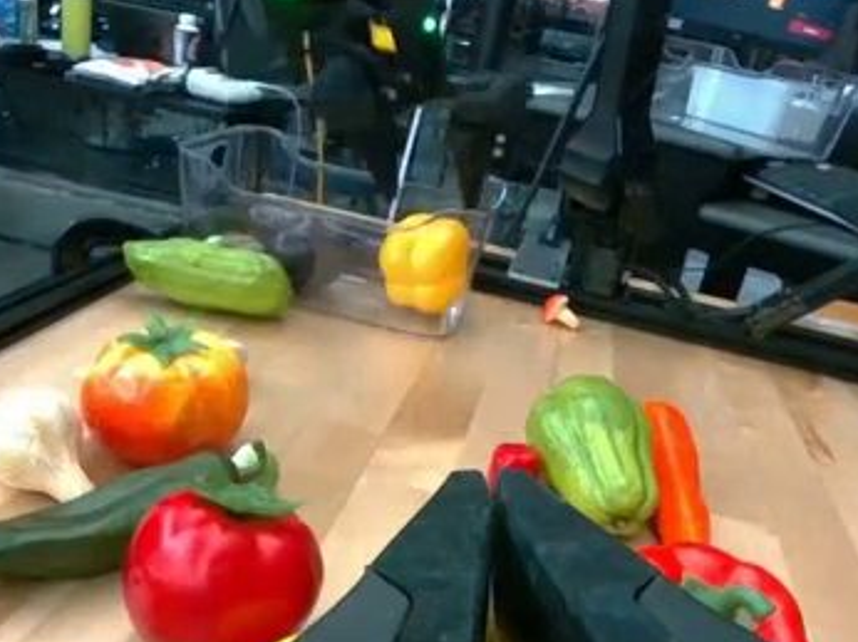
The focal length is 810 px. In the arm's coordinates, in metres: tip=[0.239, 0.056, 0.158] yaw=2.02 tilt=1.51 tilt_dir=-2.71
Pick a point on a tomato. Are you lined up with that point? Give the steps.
Tomato: pixel (167, 373)
Where the gripper would land, going straight down: below the picture
Gap right in the picture ~ -0.112 m
Gap up in the picture ~ 0.264 m
Picture right, in the arm's axes = (cos(yaw), sin(yaw)) = (cos(2.02), sin(2.02)) = (-0.434, 0.901)
Picture up, in the arm's axes = (-sin(yaw), cos(yaw)) = (-0.901, -0.434)
Move = gap right * picture right + gap up * picture up = -0.112 * (-0.434, 0.901) + 0.264 * (-0.901, -0.434) = (-0.189, -0.215) m
Target = tip + move = (0.239, 0.056) + (-0.189, -0.215) = (0.050, -0.159) m
Distance to move = sqrt((-0.189)**2 + (-0.215)**2) = 0.286 m
Lined up (within 0.02 m)? 0.286 >= 0.02, so no
